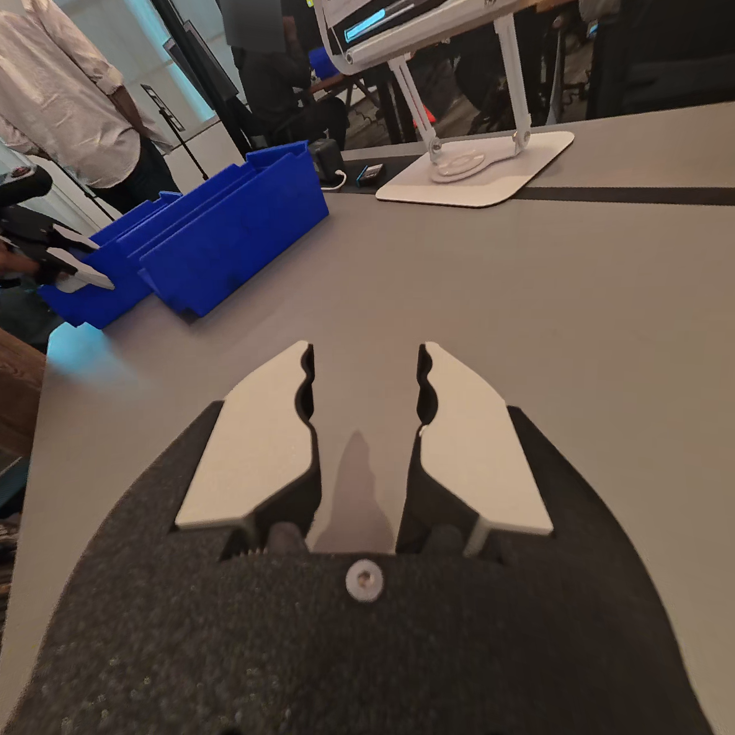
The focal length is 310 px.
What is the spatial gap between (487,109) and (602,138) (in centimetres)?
247.3

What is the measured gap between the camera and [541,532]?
6.0cm

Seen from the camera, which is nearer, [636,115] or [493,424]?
[493,424]

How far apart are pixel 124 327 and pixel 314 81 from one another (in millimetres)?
2927

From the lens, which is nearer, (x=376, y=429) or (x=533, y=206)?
(x=376, y=429)

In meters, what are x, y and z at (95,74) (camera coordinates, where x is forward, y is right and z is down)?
(1.325, -1.167, -1.259)

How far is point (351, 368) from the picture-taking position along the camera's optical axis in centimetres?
26.4

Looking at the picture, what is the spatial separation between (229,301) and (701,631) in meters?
0.497

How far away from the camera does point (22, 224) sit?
1.447 feet

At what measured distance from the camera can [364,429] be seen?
220 millimetres

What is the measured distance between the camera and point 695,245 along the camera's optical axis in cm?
21.4

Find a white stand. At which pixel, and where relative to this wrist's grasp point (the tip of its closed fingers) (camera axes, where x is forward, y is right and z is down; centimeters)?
(477, 175), offset (25.1, 14.1, -23.7)

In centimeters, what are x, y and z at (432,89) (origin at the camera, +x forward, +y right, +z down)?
(233.3, 48.8, -210.4)

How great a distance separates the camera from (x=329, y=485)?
0.203 m

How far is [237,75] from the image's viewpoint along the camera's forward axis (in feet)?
13.367

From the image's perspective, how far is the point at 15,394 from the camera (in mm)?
698

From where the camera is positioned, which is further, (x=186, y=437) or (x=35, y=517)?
(x=35, y=517)

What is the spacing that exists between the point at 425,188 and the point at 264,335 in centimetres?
29.9
